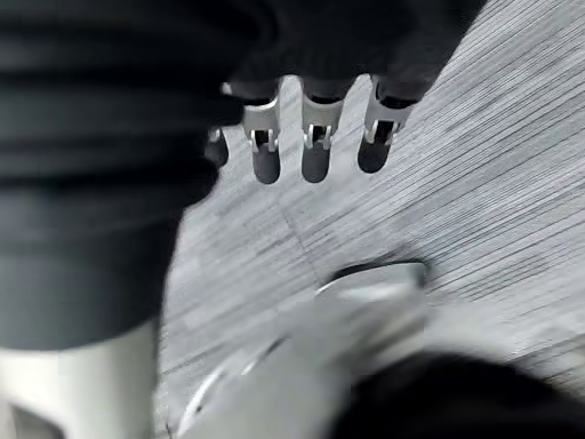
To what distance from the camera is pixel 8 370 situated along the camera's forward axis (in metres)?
0.061

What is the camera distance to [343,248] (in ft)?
2.066

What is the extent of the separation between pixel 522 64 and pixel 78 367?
65.7cm

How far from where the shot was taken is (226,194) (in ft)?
2.395

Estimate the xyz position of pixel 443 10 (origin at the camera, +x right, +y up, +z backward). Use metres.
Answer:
(0.030, 0.042, -0.072)

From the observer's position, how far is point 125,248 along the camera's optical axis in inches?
2.30

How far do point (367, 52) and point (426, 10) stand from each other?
1.3 cm

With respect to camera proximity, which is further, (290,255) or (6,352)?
(290,255)

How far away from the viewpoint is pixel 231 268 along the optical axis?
72.4cm

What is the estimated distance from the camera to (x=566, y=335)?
1.680ft

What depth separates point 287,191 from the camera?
2.209ft

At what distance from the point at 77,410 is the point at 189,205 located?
4.8 cm

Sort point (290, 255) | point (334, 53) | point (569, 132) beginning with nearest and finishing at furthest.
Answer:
point (334, 53), point (569, 132), point (290, 255)

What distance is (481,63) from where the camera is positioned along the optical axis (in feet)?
1.811

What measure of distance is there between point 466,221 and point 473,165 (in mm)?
87

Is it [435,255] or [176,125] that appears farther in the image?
[435,255]

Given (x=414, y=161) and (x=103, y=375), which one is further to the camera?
(x=414, y=161)

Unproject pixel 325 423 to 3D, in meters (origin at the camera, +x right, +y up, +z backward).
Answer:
(0.014, -0.086, -0.146)

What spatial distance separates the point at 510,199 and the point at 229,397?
0.510 meters

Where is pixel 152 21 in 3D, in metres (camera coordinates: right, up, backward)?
(-0.019, 0.027, -0.046)

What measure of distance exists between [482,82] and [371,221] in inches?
10.53

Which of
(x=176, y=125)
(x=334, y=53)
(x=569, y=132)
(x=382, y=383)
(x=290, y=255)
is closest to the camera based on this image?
(x=176, y=125)

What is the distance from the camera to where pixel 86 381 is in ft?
0.212
